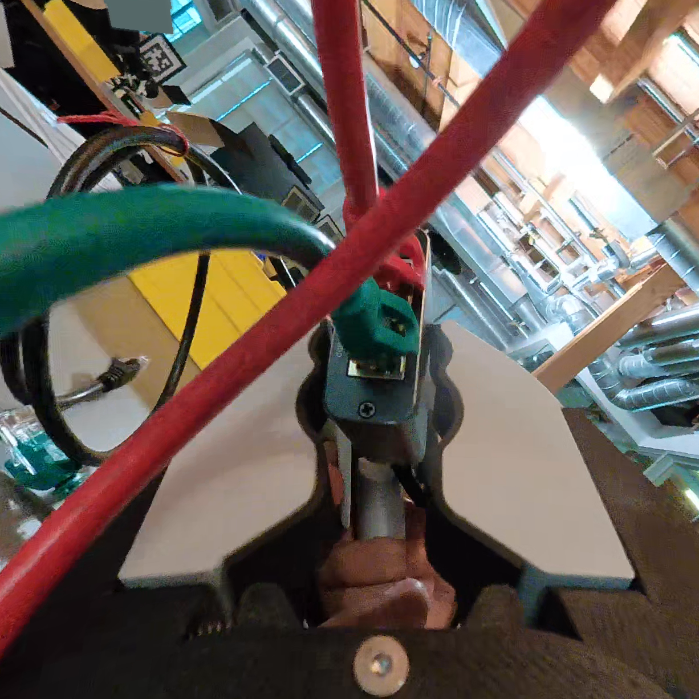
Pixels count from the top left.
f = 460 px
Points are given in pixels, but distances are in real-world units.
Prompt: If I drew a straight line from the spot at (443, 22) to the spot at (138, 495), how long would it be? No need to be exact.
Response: roughly 138 inches

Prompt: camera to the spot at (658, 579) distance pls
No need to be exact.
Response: roughly 2 inches

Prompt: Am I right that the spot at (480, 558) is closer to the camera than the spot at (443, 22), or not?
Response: yes

